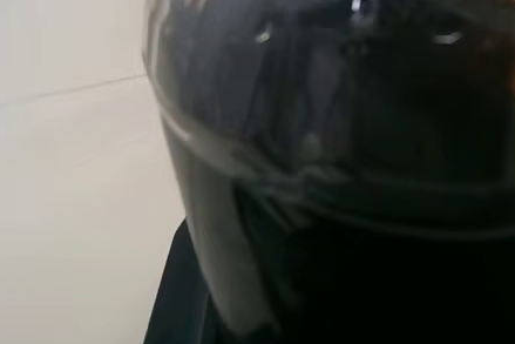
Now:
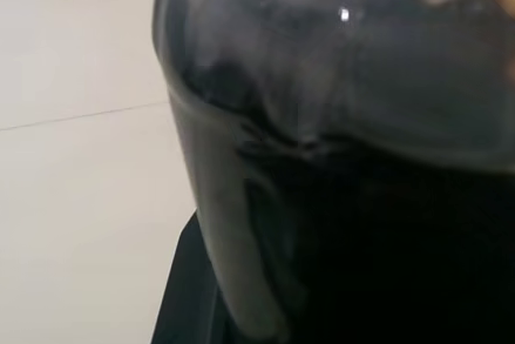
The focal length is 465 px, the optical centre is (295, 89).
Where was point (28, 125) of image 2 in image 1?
out of view
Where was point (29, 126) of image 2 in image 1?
out of view
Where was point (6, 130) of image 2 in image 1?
out of view
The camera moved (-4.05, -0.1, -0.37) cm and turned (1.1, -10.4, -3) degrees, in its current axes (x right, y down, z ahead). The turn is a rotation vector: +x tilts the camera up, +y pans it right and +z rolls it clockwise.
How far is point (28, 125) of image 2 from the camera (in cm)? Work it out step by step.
Match in image 1: out of view, so can't triangulate
Depth by eye ≈ 23.6 cm
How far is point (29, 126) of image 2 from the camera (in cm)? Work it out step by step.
Match in image 1: out of view, so can't triangulate
Depth by eye ≈ 23.4 cm
